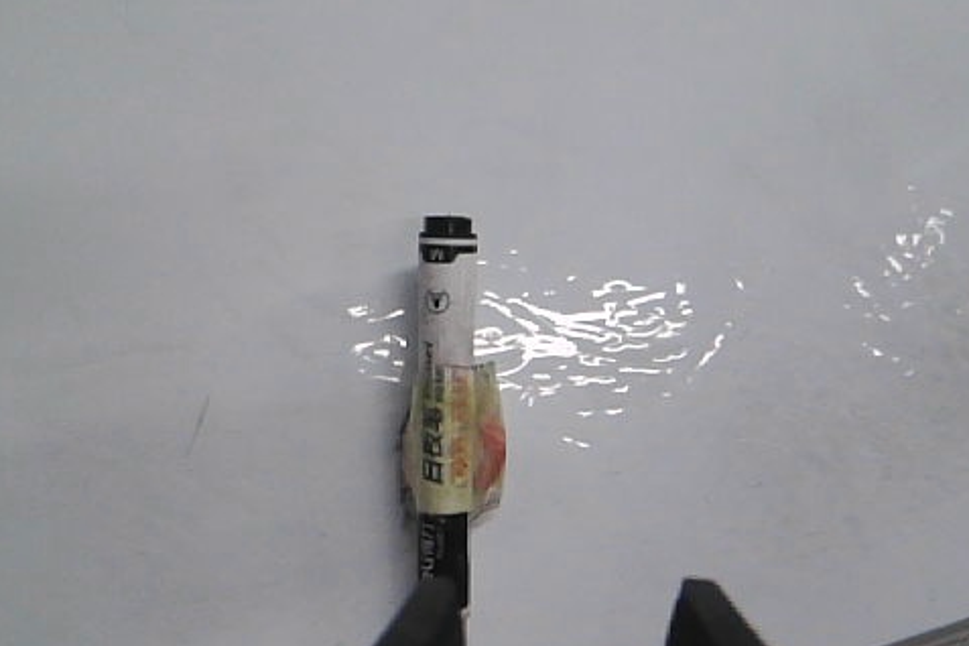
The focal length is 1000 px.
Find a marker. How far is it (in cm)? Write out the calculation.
Position in the image: (447, 242)
Edges: (419, 411), (474, 411)
Span in pixels = 474 - 419 = 55 px
Physical span ≈ 1.5 cm
Distance = focal length * physical span / span in pixels = 1000 * 1.5 / 55 = 27.3 cm
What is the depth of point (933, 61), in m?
0.323
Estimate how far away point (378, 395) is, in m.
0.287
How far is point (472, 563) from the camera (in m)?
0.298
